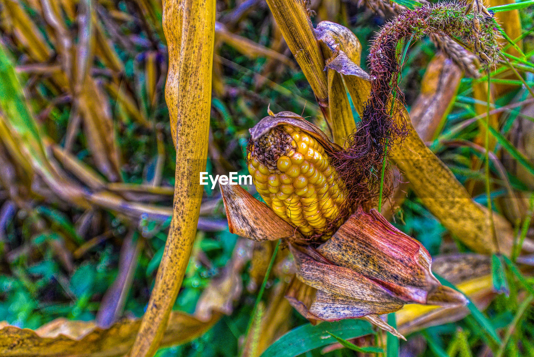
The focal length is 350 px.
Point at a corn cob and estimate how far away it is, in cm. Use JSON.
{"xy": [297, 179], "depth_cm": 21.9}
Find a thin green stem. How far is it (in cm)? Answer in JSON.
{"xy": [487, 166], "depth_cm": 32.8}
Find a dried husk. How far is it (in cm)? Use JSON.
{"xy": [366, 273], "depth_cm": 24.1}
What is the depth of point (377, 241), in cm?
23.8
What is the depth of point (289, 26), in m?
0.25
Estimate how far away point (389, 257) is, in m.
0.23
